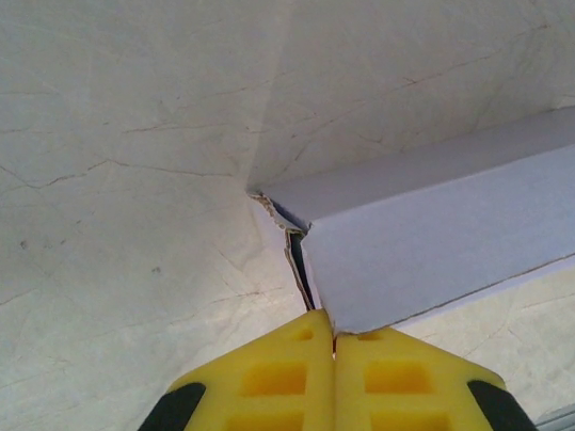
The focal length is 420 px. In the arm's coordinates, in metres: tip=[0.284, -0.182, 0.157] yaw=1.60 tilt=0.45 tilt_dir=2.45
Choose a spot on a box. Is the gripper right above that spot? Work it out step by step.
Box: at (426, 256)
Spot straight below the gripper: (252, 214)
Gap right in the picture ≈ 0.021 m
Gap up in the picture ≈ 0.017 m, after correcting for the viewing angle (in raw pixels, the point is below the landing spot)
Picture right, in the arm's axes = (cos(yaw), sin(yaw)) = (cos(1.60), sin(1.60)) = (-0.029, 1.000)
Picture up, in the arm's axes = (-sin(yaw), cos(yaw)) = (-1.000, -0.029)
Move = gap right × picture right + gap up × picture up = 0.021 × (-0.029, 1.000) + 0.017 × (-1.000, -0.029) = (-0.018, 0.021) m
Target = tip + move = (0.284, -0.182) + (-0.018, 0.021) = (0.266, -0.161) m
Distance to move = √((-0.018)² + 0.021²) = 0.028 m
Lined up (within 0.02 m)? 0.028 ≥ 0.02, so no
